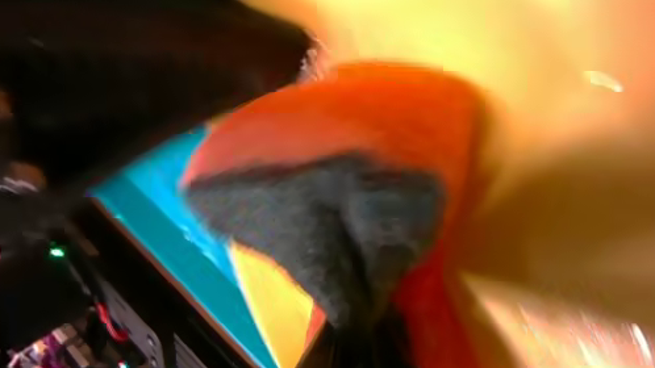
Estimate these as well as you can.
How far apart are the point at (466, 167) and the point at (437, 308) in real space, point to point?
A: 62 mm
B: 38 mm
B
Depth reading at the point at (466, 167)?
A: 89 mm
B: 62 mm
A
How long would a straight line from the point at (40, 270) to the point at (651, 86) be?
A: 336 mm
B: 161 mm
A
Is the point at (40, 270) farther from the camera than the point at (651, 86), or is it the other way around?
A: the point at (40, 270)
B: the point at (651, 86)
A
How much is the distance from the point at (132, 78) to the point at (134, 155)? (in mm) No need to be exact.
18 mm.
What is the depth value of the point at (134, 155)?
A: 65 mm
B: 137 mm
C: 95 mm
C
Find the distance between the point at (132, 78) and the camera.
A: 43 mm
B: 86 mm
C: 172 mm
B
